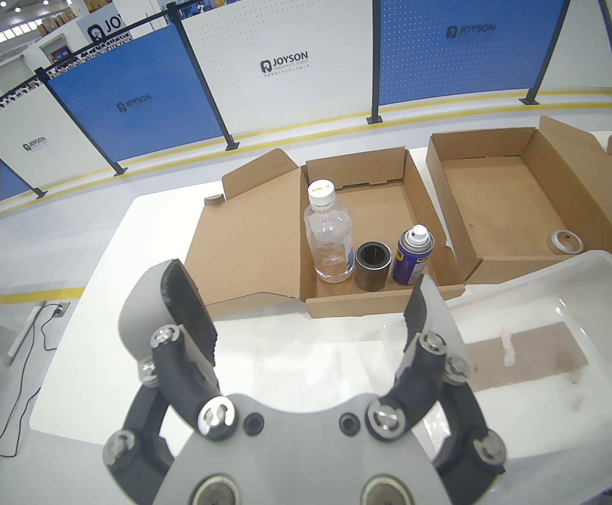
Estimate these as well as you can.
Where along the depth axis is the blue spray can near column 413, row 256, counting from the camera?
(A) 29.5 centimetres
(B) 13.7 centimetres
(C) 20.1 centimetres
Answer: (A) 29.5 centimetres
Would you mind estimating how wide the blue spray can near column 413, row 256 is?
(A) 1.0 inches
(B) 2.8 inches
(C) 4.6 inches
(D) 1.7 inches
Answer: (D) 1.7 inches
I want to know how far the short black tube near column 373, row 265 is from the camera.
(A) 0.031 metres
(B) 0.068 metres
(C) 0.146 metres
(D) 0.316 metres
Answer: (D) 0.316 metres
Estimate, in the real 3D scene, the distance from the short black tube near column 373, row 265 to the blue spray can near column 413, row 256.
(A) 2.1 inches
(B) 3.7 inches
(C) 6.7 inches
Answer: (A) 2.1 inches
